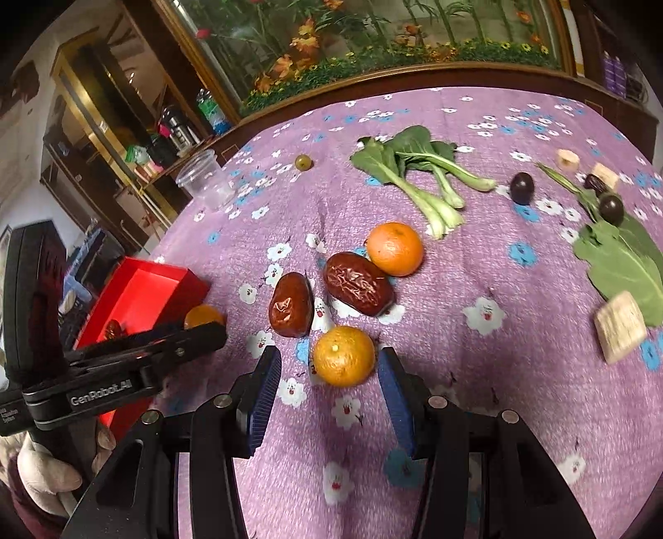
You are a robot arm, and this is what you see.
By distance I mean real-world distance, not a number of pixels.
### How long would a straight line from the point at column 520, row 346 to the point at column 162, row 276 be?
38.9 centimetres.

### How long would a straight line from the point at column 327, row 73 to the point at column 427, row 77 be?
46.9 centimetres.

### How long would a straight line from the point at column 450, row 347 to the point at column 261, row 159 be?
45.2 centimetres.

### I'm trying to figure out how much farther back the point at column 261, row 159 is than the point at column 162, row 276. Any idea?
13.0 centimetres.

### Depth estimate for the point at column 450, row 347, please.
12.7 centimetres.

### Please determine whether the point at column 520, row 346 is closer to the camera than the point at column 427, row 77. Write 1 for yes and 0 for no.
1

